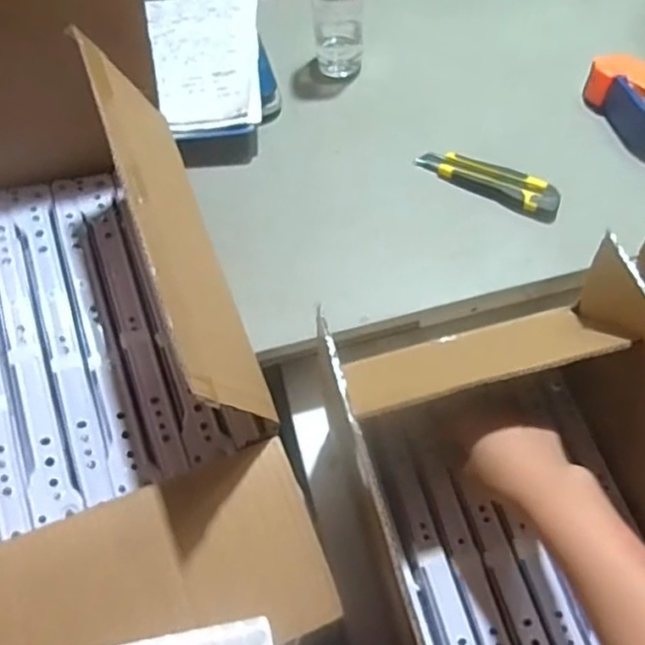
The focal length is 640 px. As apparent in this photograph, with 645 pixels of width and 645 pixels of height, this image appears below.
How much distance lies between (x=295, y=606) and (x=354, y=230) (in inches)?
16.78

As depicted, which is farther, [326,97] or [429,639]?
[326,97]

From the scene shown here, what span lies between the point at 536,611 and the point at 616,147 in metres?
0.509

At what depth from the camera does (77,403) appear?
0.501m

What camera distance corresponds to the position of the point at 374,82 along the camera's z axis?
82.6 centimetres

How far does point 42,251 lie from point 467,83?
0.572m

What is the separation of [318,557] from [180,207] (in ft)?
0.891

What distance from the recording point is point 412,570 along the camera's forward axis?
1.820ft

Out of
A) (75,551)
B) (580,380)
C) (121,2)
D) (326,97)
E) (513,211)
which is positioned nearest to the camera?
(75,551)

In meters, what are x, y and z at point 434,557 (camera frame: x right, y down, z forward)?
(0.099, 0.205, 0.559)

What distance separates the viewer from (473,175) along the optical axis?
27.92 inches

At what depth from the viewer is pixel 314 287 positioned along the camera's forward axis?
700 millimetres

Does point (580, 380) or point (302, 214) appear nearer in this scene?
point (580, 380)

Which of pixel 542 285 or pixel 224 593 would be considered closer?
pixel 224 593

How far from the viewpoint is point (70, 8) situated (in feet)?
1.517

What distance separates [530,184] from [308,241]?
0.256 meters

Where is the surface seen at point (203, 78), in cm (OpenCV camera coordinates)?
(-14.6, -30.1, 78.2)

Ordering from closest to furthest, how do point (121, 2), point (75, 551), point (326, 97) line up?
1. point (75, 551)
2. point (121, 2)
3. point (326, 97)

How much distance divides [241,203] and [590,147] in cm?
40.9

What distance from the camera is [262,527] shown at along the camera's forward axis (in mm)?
427

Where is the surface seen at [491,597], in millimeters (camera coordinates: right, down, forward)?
(144, 234, 541)

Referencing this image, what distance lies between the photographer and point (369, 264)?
0.706m

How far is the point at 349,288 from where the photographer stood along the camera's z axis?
0.699 meters
